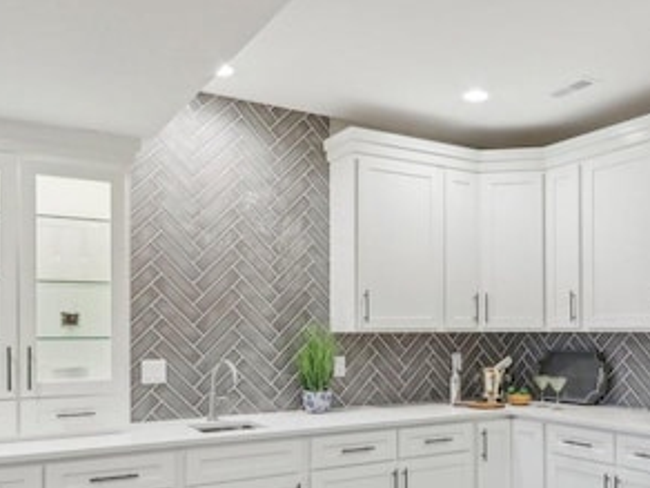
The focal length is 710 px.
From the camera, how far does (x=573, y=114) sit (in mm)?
4361

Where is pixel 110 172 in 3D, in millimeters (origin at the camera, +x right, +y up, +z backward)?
(-997, 320, -3613)

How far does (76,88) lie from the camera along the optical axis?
2.97 meters

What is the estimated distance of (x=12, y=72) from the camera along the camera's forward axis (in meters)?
2.82

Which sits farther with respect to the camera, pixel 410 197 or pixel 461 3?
pixel 410 197

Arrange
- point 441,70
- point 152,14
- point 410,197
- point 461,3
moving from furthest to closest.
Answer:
point 410,197
point 441,70
point 461,3
point 152,14

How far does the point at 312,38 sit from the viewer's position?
335 cm

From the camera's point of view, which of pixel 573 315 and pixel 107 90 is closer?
pixel 107 90

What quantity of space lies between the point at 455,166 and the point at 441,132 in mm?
399

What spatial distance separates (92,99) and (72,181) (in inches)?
24.2

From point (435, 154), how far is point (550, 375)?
1.62m

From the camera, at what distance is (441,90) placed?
157 inches

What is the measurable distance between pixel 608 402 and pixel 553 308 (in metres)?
0.69

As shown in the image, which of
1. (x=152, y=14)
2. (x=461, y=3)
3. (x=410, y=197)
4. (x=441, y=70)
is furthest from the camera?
(x=410, y=197)

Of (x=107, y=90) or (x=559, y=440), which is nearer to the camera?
(x=107, y=90)

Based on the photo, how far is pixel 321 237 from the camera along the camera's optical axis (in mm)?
4373

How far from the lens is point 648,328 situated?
11.8 ft

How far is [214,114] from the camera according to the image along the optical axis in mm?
4163

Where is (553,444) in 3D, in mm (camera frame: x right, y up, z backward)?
(1282, -1121, -3779)

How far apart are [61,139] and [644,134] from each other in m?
2.90

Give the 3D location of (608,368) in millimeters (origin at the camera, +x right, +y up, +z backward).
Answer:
(1779, -775, -4223)

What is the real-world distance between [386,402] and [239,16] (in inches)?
111

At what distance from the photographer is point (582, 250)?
407 centimetres
